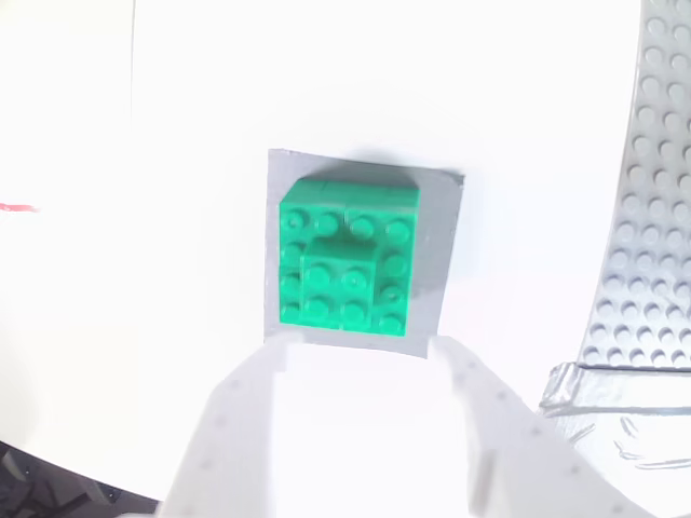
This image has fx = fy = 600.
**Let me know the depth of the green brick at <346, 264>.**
13.0 cm

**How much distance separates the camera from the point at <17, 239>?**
16.8 cm

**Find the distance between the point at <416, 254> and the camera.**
15.9 cm

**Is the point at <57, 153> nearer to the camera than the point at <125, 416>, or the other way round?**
The point at <57, 153>

